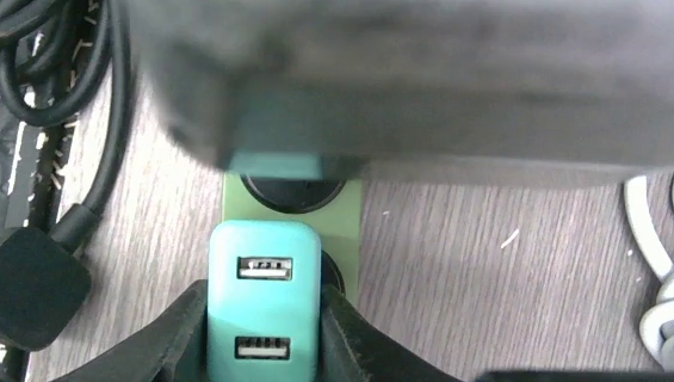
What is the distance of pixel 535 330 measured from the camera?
216 mm

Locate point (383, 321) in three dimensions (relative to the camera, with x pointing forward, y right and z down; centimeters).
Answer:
(20.6, 1.8, 5.2)

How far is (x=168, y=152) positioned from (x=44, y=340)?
0.265ft

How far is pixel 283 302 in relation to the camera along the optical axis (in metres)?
0.114

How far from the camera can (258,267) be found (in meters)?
0.114

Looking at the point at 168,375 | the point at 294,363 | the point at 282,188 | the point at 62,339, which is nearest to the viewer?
the point at 168,375

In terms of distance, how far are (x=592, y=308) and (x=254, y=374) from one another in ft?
0.532

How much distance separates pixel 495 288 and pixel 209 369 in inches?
5.37

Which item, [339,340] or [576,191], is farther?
[576,191]

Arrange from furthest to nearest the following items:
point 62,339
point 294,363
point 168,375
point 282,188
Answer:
point 62,339
point 282,188
point 294,363
point 168,375

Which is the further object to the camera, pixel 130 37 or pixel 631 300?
pixel 631 300

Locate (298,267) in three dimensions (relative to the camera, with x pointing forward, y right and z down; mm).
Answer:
(115, -9, 17)

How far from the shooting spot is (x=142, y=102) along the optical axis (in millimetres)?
192

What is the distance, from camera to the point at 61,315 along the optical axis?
0.536 feet

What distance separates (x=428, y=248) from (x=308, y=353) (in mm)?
105

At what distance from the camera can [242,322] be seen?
4.41 inches

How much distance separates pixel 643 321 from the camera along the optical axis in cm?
21.4

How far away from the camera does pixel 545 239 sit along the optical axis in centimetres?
21.7

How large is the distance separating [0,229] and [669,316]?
0.835ft

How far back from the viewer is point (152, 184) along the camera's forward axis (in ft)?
0.628

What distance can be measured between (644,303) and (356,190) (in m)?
0.139

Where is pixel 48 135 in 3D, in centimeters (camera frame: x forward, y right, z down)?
(18.6, -11.0, -2.2)

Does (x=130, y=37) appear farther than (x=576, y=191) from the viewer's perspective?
No
